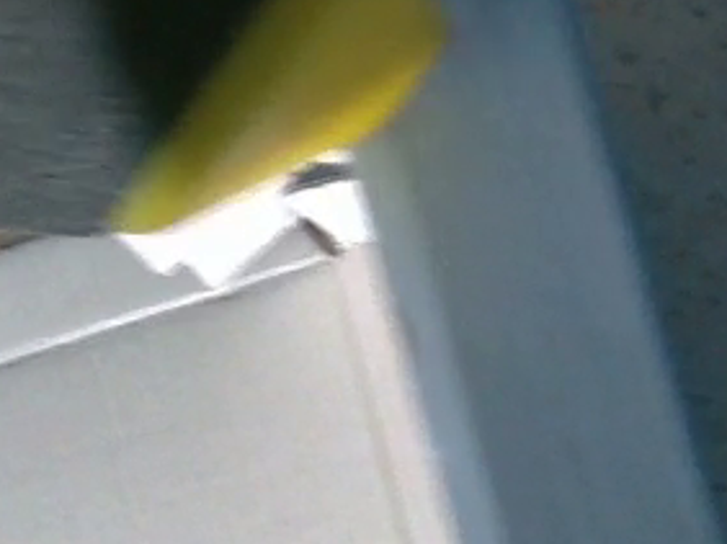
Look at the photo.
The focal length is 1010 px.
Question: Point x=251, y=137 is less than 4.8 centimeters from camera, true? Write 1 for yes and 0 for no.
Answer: 0

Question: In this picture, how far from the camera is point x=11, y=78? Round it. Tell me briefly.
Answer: About 8 centimeters.

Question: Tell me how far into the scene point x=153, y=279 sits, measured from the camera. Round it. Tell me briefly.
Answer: Looks like 26 centimeters.

